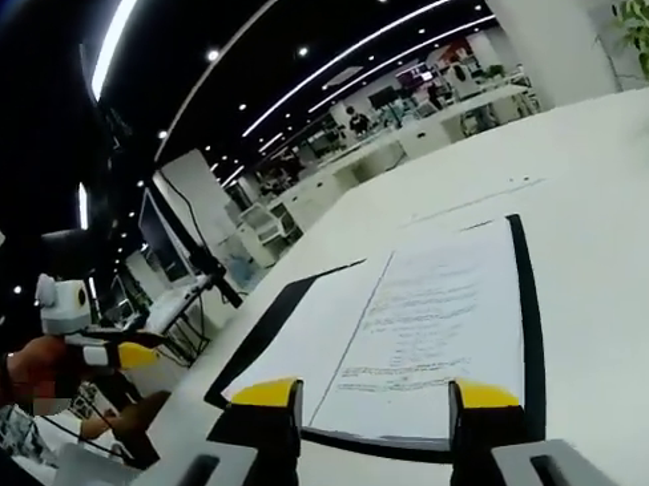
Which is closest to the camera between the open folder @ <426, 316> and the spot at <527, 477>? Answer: the spot at <527, 477>
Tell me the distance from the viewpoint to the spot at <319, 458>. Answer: roughly 19.4cm
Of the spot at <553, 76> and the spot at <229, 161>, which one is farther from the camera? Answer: the spot at <229, 161>
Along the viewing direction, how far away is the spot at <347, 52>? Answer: roughly 423.6cm
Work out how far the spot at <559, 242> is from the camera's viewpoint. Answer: roughly 22.9cm
